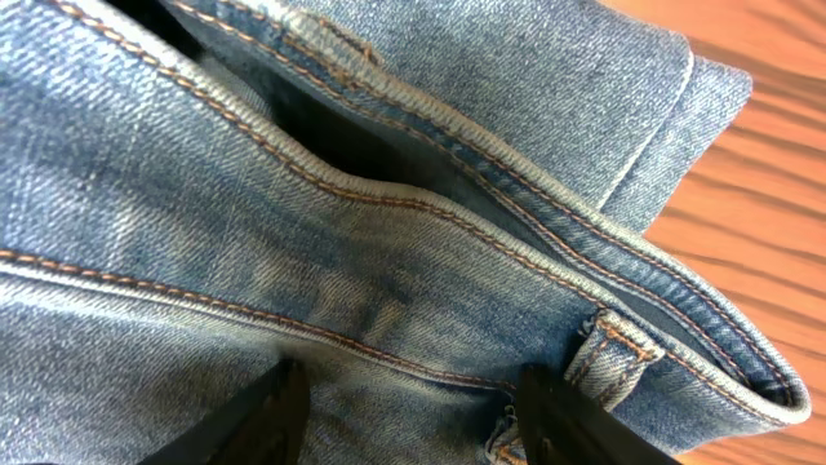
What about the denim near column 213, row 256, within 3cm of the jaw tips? no
